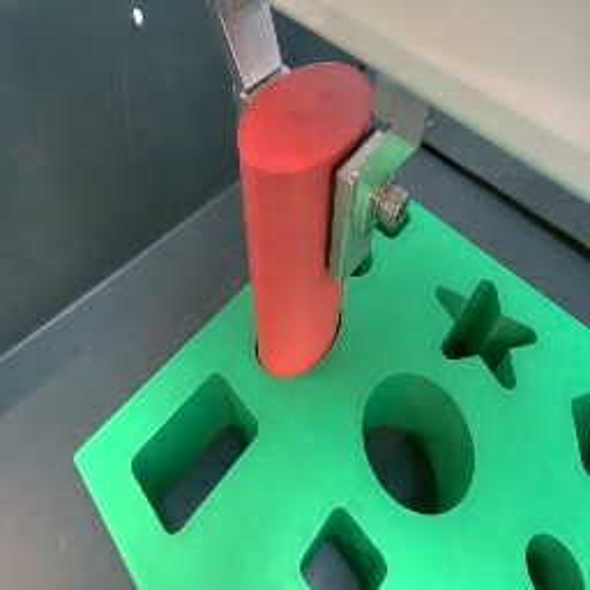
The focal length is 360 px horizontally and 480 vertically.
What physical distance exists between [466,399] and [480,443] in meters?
0.017

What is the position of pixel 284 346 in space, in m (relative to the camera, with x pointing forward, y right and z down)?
(0.159, -0.002, 0.017)

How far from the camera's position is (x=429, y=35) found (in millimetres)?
72

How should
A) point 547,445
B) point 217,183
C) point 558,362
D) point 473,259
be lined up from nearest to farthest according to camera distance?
point 547,445
point 558,362
point 473,259
point 217,183

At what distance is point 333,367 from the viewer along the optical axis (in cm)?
18.2

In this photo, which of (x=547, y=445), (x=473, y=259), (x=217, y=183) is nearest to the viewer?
(x=547, y=445)

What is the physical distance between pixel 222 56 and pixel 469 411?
0.243m

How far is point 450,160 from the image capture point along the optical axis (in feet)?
1.147

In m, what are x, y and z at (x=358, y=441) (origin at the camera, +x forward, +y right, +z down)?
(0.165, 0.032, 0.050)

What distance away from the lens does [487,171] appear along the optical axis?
331mm

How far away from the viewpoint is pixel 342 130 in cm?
10.6

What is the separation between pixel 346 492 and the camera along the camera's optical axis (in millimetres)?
154

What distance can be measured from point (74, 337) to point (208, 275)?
9.5cm

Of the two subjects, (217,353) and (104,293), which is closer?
(217,353)

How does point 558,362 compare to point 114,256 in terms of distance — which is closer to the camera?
point 558,362

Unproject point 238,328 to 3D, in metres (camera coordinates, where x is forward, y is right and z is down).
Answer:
(0.192, -0.027, 0.013)

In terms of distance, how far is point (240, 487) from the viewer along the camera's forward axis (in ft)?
0.502

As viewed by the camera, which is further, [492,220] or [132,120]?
[492,220]

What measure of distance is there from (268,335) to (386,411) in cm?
8.7

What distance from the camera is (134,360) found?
235 mm

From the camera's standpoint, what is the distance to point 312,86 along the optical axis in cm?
11.6

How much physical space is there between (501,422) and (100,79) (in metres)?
0.266

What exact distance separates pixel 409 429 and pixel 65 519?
193 millimetres
